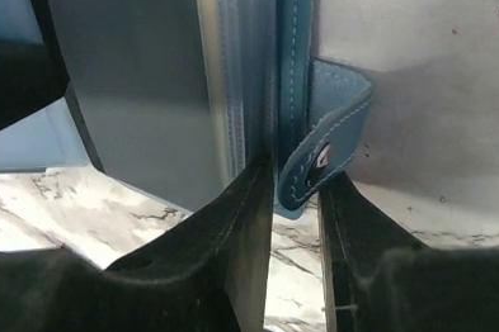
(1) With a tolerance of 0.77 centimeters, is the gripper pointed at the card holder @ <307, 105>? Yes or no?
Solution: No
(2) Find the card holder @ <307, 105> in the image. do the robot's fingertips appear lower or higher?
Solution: In the image, the robot's fingertips appear lower than the card holder @ <307, 105>.
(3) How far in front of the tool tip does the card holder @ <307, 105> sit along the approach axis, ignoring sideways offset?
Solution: 0.8 centimeters ahead.
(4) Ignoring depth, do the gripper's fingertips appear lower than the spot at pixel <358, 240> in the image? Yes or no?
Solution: No.
